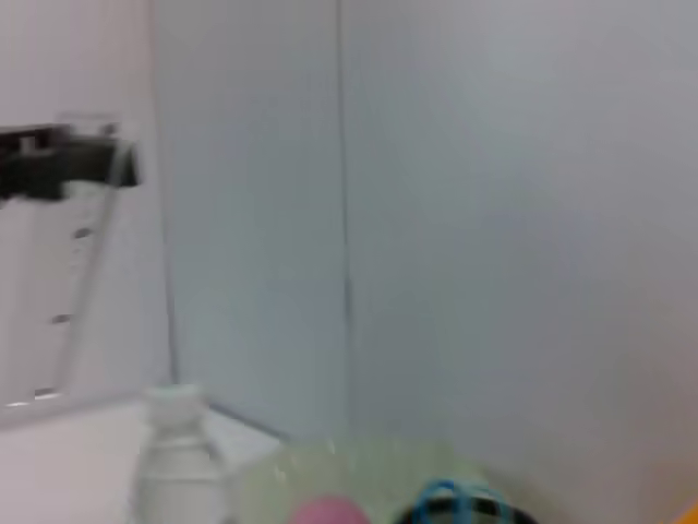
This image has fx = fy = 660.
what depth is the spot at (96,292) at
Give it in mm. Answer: 897 millimeters
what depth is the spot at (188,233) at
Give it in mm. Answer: 878 millimeters
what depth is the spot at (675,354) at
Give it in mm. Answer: 430 millimeters
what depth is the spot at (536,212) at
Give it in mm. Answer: 488 millimeters
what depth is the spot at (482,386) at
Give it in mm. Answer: 547 millimeters
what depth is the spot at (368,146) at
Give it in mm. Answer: 607 millimeters
